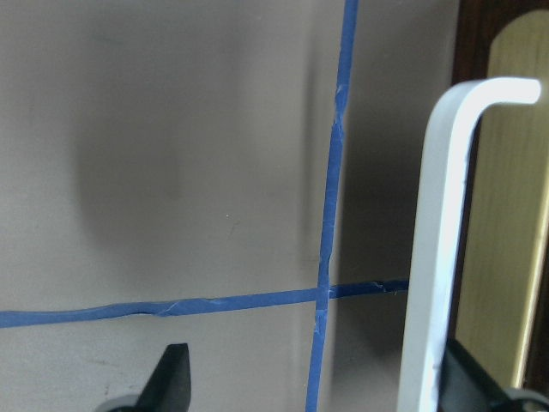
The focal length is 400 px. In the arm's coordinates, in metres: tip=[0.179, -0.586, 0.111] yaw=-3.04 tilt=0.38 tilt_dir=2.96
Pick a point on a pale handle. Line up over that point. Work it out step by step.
Pale handle: at (437, 240)
Where the gripper would land: (232, 259)
Gap right in the picture ≈ 0.043 m
Gap up in the picture ≈ 0.047 m
Picture right, in the arm's axes = (cos(yaw), sin(yaw)) = (cos(-3.04), sin(-3.04)) = (-0.995, -0.101)
Picture up, in the arm's axes = (-sin(yaw), cos(yaw)) = (0.101, -0.995)
Move = gap right * picture right + gap up * picture up = 0.043 * (-0.995, -0.101) + 0.047 * (0.101, -0.995) = (-0.038, -0.051) m
Goal = tip + move = (0.179, -0.586) + (-0.038, -0.051) = (0.141, -0.637) m
Distance to move = sqrt((-0.038)^2 + (-0.051)^2) = 0.064 m
Lined up before the move (within 0.02 m)? 0.064 >= 0.02, so no
